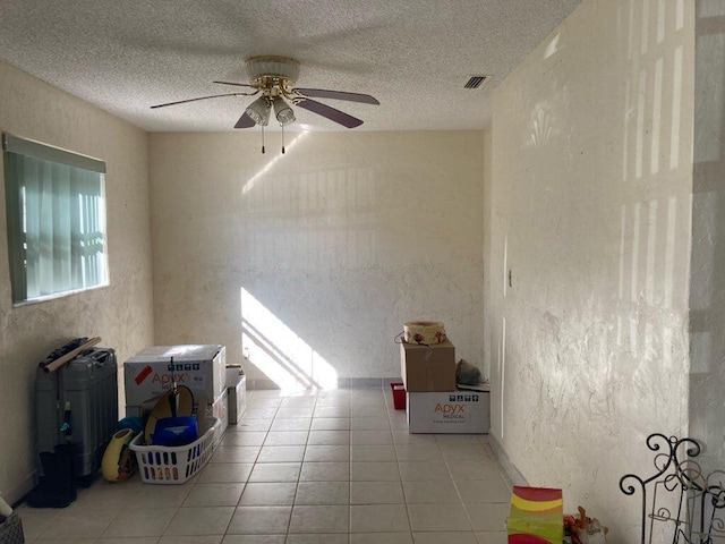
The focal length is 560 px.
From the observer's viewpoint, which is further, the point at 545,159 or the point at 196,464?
the point at 196,464

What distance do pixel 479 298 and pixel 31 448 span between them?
382 centimetres

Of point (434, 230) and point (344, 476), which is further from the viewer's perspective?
point (434, 230)

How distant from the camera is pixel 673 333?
5.49ft

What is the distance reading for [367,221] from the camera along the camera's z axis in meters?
5.37

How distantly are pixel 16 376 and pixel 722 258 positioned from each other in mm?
3341

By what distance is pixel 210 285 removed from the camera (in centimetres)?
541

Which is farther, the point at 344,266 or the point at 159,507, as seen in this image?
the point at 344,266

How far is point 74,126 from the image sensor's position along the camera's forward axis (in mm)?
3812

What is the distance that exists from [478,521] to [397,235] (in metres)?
3.00

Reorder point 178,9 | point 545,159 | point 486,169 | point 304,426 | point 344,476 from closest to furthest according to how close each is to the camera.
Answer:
point 178,9 → point 545,159 → point 344,476 → point 304,426 → point 486,169

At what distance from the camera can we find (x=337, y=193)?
17.5 feet

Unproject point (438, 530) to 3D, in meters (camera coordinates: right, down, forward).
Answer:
(0.38, 1.29, 2.80)

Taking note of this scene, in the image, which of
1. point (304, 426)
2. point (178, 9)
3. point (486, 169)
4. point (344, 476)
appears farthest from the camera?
point (486, 169)

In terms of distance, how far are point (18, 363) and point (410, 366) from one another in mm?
2491

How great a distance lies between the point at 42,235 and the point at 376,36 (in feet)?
7.52

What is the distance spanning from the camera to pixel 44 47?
2787 mm

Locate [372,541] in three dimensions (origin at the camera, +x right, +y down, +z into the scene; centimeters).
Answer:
(5, 129, 271)

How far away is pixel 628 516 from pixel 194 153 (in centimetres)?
464

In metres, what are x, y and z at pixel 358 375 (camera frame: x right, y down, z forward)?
(-0.04, 1.01, 5.49)

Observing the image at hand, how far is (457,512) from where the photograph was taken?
9.79 ft

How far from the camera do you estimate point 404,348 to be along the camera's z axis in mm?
4207

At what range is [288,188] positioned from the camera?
5355 mm
